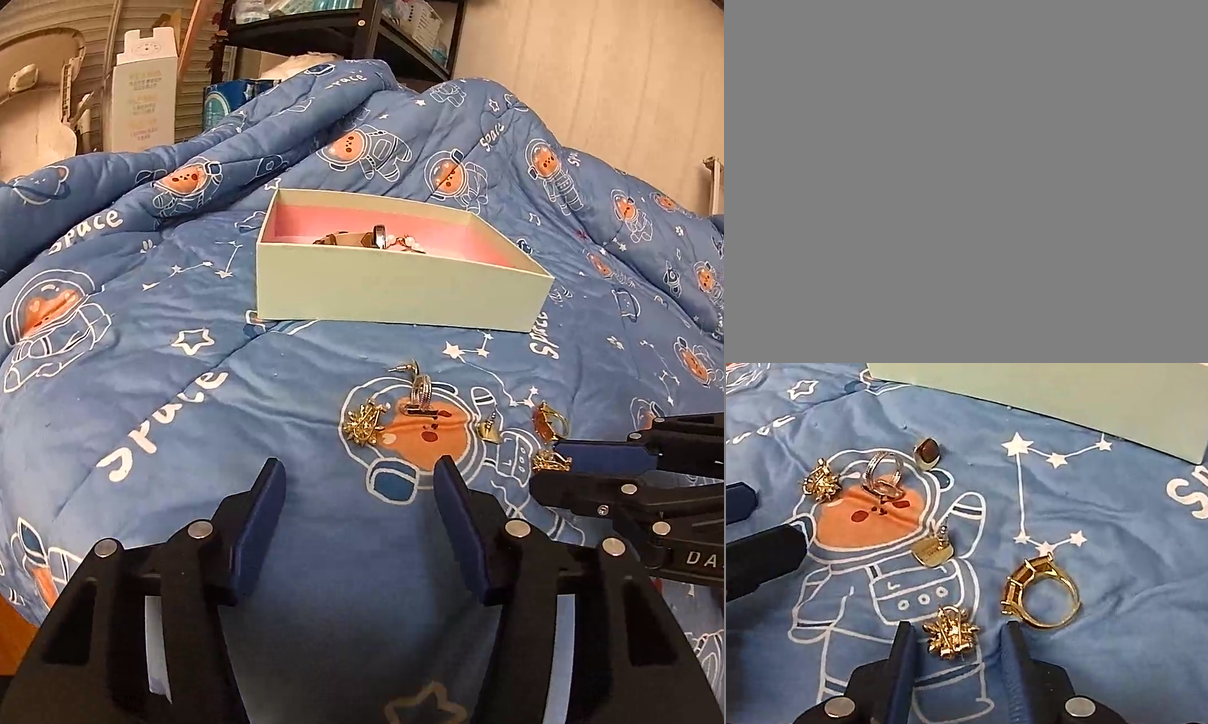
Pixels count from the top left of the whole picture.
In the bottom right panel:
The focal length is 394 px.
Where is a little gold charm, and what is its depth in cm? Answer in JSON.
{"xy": [934, 551], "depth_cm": 14.4}
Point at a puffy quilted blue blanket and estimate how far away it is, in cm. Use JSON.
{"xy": [1181, 579], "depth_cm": 12.1}
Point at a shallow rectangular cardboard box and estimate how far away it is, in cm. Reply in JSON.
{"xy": [1041, 375], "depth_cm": 16.7}
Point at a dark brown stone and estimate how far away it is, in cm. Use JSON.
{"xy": [928, 451], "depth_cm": 17.6}
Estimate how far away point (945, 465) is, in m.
0.173
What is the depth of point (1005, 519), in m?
0.149
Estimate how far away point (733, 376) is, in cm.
26.3
